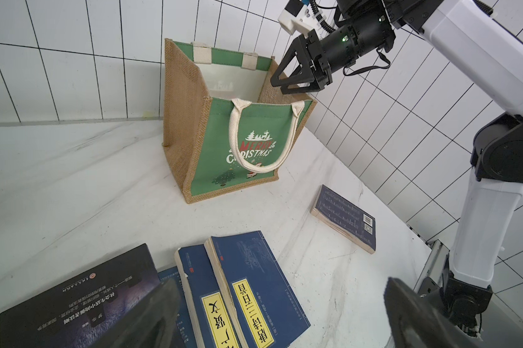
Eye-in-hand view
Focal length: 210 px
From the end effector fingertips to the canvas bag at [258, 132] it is 13 in.
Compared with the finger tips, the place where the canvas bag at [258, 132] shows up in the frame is higher.
